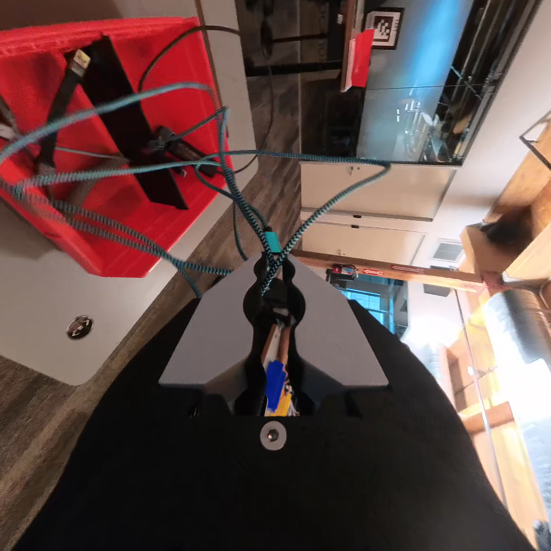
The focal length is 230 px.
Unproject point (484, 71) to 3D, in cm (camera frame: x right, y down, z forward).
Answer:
(244.4, -238.3, 270.2)

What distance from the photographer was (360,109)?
3303mm

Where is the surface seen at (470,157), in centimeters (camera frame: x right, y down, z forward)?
(274.8, -166.6, 325.3)

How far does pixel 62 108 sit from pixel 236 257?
2110 millimetres

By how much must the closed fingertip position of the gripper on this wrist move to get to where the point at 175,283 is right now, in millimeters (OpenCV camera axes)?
(-669, 64, 1394)

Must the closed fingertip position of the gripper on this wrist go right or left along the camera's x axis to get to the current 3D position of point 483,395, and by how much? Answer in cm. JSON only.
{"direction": "right", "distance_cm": 321.7}

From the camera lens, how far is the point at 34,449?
92.2 cm

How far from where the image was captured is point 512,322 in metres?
2.144

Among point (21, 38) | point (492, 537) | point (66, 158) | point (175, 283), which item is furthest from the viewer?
point (175, 283)

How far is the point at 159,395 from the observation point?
6.2cm

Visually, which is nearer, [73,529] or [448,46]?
[73,529]

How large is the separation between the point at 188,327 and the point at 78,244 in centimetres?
27.0

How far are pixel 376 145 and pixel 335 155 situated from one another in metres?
0.629

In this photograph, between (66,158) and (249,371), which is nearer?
(249,371)

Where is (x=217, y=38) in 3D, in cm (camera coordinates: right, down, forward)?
(-12.6, -51.1, 49.7)

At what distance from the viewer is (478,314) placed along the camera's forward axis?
356.2 cm

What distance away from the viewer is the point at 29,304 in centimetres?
26.9

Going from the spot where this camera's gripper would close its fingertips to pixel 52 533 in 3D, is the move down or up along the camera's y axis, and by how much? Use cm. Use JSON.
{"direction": "down", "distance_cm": 5.8}

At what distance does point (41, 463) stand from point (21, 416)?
0.264 metres

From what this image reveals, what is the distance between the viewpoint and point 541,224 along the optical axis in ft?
10.075

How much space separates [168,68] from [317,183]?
168.56 inches

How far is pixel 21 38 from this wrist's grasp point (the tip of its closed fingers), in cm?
23.4

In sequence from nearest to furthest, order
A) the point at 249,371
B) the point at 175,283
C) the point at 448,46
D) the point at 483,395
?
the point at 249,371 < the point at 175,283 < the point at 448,46 < the point at 483,395

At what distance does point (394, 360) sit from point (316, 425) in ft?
0.112

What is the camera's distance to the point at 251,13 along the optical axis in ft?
6.140

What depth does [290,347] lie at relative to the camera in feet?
0.257

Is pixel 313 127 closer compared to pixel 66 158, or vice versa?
pixel 66 158
